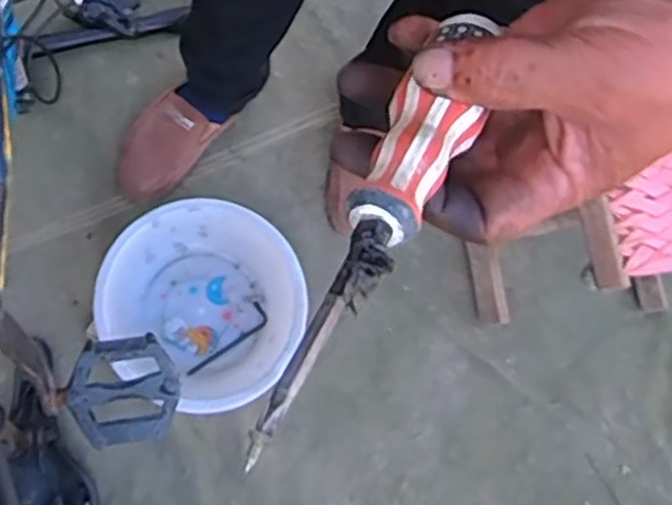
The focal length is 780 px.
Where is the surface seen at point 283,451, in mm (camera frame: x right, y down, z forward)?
(-66, 238, 970)

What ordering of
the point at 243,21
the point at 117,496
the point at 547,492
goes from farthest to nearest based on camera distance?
the point at 547,492, the point at 117,496, the point at 243,21

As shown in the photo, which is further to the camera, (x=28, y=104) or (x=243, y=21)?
(x=28, y=104)

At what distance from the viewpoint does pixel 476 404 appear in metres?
1.041

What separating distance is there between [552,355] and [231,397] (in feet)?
1.412

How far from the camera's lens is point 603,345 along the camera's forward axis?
42.83 inches

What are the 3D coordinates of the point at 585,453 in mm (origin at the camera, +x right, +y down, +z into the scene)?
(302, 244, 1044)

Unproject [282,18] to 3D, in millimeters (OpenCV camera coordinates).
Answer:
(-61, -267, 868)

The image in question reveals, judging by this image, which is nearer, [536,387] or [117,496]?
[117,496]

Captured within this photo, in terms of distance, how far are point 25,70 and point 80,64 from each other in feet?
0.266

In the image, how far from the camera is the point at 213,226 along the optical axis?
973 millimetres

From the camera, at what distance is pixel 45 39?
980 millimetres

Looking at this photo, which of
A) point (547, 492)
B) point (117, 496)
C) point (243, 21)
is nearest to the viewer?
point (243, 21)

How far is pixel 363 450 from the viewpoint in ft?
3.277

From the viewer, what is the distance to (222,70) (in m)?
0.900

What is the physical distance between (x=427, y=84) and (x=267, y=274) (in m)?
0.715

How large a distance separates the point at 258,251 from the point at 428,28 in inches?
26.10

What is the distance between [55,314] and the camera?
949 mm

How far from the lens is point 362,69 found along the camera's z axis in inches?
12.44

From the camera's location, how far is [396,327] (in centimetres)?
104.7

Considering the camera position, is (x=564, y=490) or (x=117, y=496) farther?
(x=564, y=490)

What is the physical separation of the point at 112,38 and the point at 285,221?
13.75 inches

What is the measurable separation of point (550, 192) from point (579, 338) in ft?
2.724
